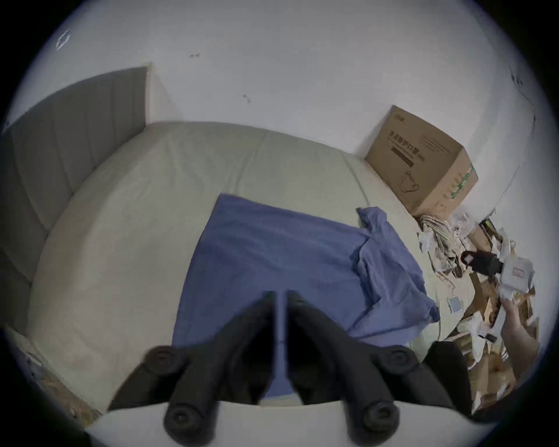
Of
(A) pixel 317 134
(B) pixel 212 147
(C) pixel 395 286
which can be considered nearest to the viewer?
(C) pixel 395 286

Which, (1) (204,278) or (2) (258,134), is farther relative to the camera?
(2) (258,134)

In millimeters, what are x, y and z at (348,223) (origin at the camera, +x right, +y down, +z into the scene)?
(211, -4, 477)

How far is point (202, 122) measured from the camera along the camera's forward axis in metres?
0.757

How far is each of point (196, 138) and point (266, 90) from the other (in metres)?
0.464

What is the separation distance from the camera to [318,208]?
0.476 metres

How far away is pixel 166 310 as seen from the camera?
20.1cm

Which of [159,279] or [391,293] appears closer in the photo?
[159,279]

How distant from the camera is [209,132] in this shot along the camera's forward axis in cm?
65.8

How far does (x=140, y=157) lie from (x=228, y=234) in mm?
484

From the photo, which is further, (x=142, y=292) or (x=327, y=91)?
(x=327, y=91)

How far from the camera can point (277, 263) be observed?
1.052 feet

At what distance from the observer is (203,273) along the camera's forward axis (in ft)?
0.868

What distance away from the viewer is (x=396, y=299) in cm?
33.0

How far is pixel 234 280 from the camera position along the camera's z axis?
273mm

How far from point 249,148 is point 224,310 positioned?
0.597 m

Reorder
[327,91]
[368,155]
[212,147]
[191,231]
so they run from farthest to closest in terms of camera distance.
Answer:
[368,155], [327,91], [212,147], [191,231]

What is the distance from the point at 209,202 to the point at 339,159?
2.516ft

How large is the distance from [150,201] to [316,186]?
514mm

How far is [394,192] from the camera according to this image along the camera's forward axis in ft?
2.754

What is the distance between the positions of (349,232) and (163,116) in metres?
1.117

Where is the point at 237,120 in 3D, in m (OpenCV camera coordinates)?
(-0.243, -0.594, 0.808)

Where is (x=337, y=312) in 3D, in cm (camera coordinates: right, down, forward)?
(11.3, 17.2, 28.3)
